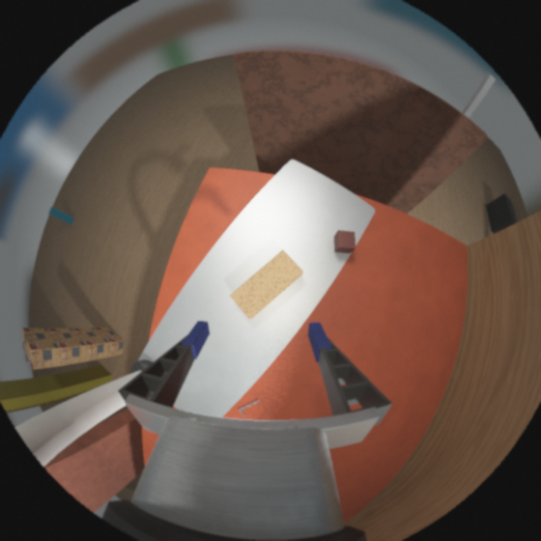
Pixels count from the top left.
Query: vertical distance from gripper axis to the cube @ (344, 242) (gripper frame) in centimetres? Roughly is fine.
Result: 5 centimeters up in the tool frame.
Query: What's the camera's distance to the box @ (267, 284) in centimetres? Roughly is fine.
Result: 29 centimeters from the camera.
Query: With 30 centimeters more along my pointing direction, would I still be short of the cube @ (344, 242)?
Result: no
